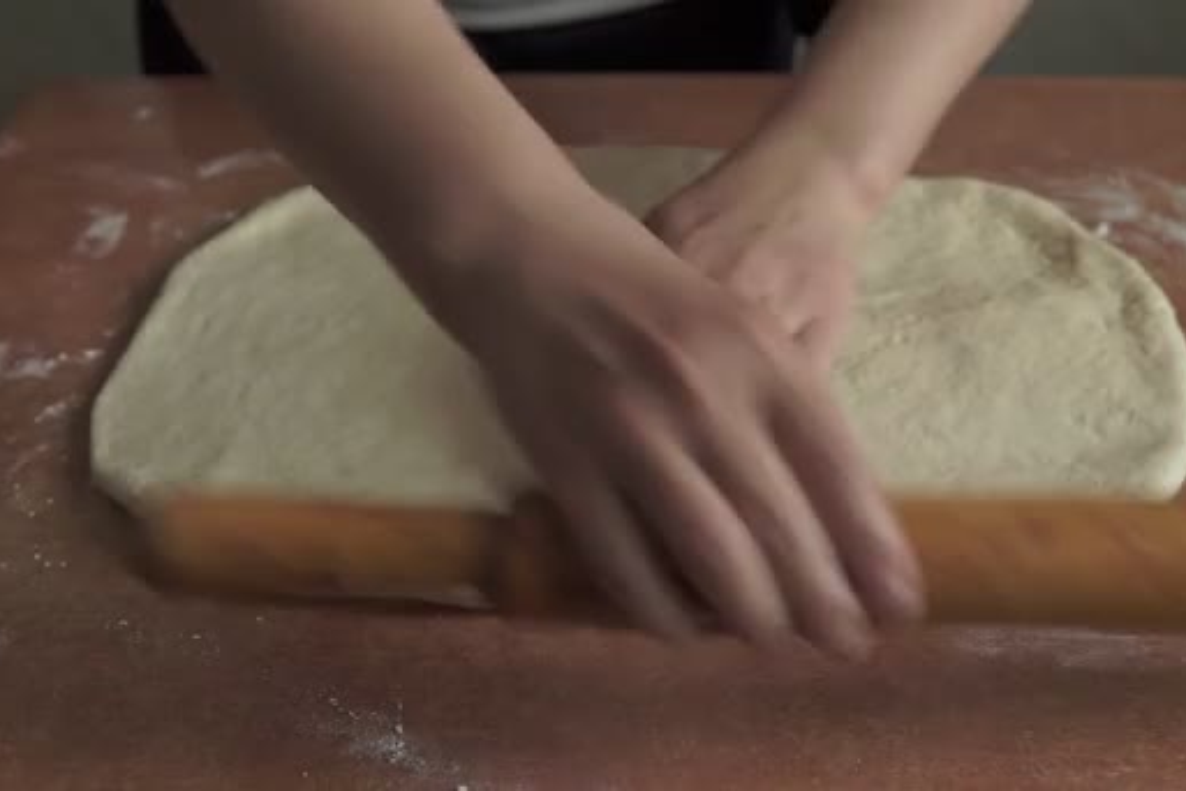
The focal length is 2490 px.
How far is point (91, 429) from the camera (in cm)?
89.7
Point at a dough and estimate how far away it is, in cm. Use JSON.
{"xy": [417, 417], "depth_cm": 89.8}
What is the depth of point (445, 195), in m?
0.73
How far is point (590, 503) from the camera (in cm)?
70.8
